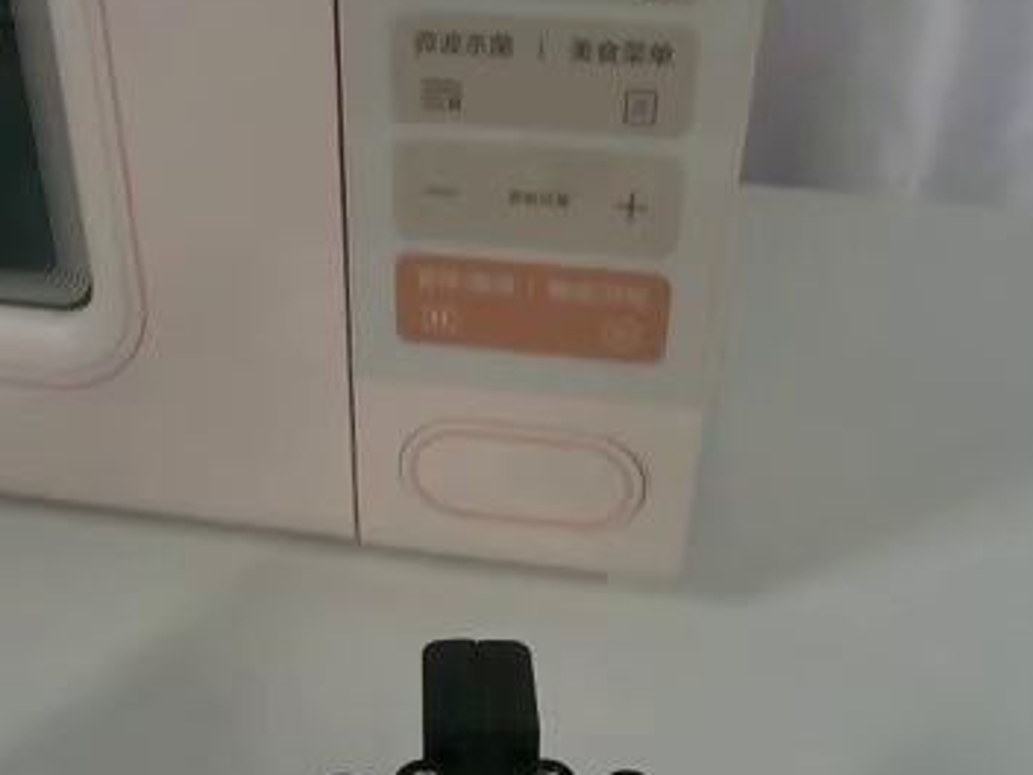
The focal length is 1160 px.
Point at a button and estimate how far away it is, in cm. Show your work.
Pixel: (526, 477)
Edges: (402, 465), (644, 487)
Apparent size = sqrt((644 - 402)^2 + (487 - 465)^2) = 243 px
Physical size: about 5.8 cm
Distance from the camera = focal length * physical size / apparent size = 1160 * 5.8 / 243 = 27.7 cm
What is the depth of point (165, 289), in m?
0.268
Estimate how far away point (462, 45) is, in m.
0.224
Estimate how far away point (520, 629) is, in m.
0.288
